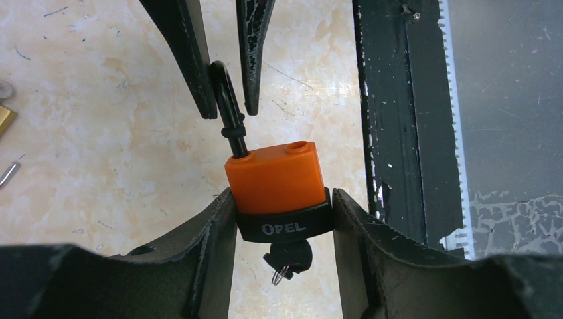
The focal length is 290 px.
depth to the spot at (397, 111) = 14.0 inches
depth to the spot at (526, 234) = 14.7 inches
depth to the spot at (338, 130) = 13.5 inches
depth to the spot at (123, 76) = 11.9 inches
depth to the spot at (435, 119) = 14.2 inches
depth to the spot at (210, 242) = 3.4 inches
